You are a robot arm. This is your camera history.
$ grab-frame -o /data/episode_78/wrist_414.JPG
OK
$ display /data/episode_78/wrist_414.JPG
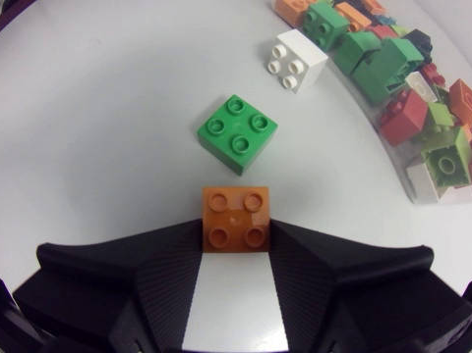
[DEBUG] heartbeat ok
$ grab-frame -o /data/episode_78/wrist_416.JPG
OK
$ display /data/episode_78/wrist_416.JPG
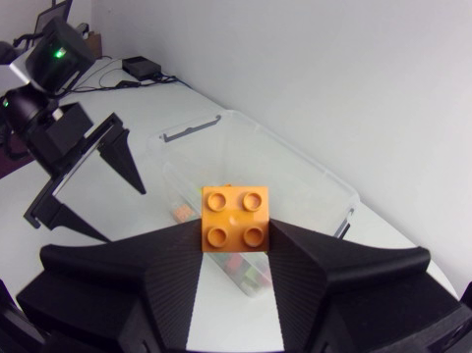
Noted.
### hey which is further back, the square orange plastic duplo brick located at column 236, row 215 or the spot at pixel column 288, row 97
I'd go with the spot at pixel column 288, row 97.

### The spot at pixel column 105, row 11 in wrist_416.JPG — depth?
Roughly 124.8cm.

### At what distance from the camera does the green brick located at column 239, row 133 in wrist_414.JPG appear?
11.5cm, roughly.

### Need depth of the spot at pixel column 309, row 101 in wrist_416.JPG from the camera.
54.9cm or so.

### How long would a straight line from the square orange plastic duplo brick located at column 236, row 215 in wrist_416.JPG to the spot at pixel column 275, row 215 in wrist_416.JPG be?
They're about 33.8cm apart.

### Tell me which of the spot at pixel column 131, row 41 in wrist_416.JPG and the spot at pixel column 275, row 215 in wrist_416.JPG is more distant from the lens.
The spot at pixel column 131, row 41 in wrist_416.JPG is farther.

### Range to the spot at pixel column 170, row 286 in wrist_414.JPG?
The camera is 6.1cm from the spot at pixel column 170, row 286 in wrist_414.JPG.

